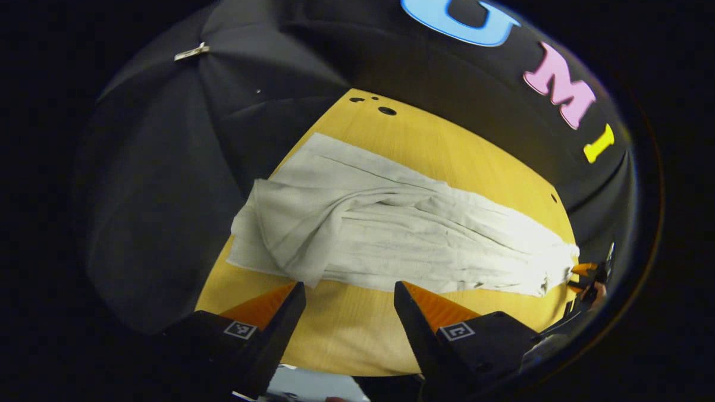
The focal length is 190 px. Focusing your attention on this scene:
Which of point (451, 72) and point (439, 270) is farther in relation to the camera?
point (451, 72)

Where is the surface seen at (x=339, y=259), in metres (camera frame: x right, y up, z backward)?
(-0.019, -0.072, -0.197)

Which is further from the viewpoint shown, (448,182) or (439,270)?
(448,182)

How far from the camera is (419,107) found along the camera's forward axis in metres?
0.542

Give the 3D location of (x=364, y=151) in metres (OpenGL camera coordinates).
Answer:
(0.013, 0.098, -0.324)

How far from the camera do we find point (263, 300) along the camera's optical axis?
9.4cm

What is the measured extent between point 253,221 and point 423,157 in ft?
1.087

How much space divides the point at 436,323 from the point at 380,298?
122 mm

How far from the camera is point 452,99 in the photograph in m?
0.467

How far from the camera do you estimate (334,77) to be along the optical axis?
49.2 centimetres

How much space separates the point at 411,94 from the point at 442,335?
652 millimetres

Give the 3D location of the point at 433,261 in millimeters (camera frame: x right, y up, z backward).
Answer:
(99, -88, -221)

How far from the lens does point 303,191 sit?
0.788 feet

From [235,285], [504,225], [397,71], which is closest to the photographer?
[235,285]

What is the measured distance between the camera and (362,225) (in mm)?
232

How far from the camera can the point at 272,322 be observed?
70mm

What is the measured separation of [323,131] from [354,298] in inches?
12.69

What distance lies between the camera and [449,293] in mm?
198

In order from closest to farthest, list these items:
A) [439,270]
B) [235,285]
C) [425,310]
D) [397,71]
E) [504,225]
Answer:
[425,310]
[235,285]
[439,270]
[504,225]
[397,71]

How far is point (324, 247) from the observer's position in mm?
200

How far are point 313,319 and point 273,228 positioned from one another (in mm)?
121

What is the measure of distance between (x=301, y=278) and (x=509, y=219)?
0.420 m

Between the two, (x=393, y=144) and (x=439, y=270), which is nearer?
(x=439, y=270)
